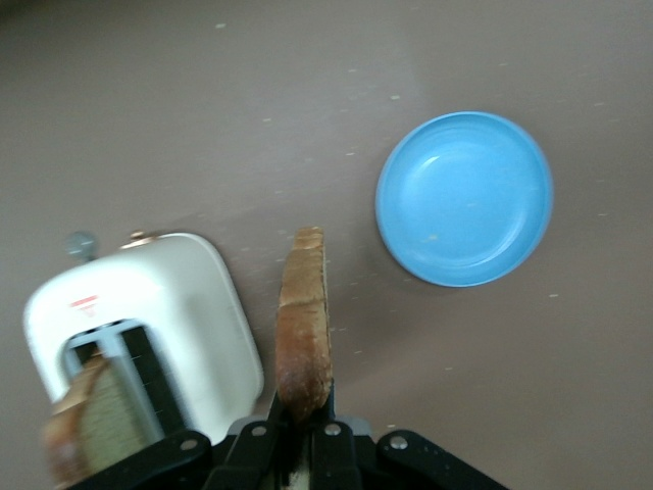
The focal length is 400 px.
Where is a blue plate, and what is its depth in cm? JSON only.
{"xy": [463, 199], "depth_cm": 46.5}
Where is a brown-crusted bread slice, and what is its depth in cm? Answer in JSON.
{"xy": [305, 325], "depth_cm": 13.2}
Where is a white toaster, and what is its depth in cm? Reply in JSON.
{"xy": [164, 306], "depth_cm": 31.9}
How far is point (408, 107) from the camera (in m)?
0.455
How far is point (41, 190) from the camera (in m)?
0.456
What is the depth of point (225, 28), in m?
0.437
